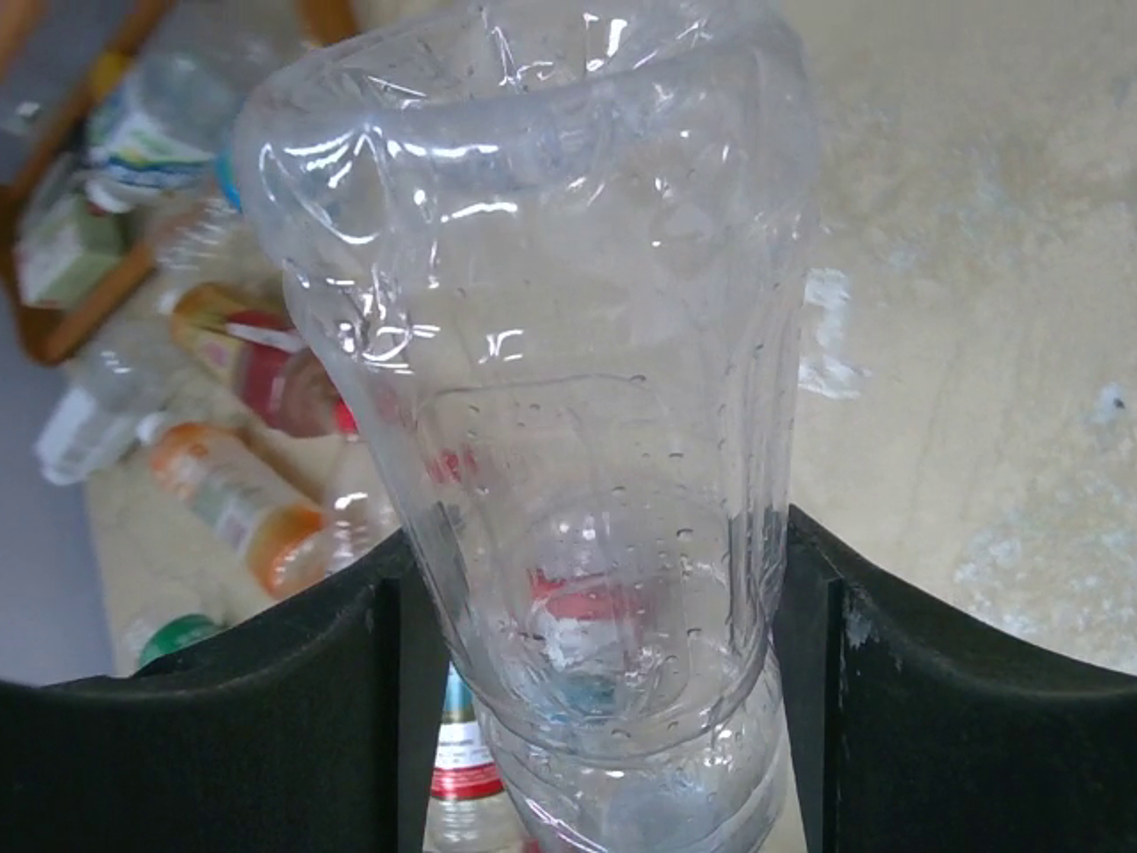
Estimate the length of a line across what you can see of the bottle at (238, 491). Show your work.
Physical span ≈ 5.4 cm
Opposite edges: (208, 523), (265, 464)
Span in the image = sqrt((265 - 208)^2 + (523 - 464)^2) = 82 px
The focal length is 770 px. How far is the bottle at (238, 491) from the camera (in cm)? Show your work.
Depth = focal length * physical span / span in the image = 770 * 5.4 / 82 = 50.7 cm
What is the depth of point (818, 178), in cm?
34.9
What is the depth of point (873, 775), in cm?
8.2
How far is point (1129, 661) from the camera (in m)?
0.297
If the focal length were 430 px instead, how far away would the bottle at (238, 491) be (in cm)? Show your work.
Depth = focal length * physical span / span in the image = 430 * 5.4 / 82 = 28.3 cm
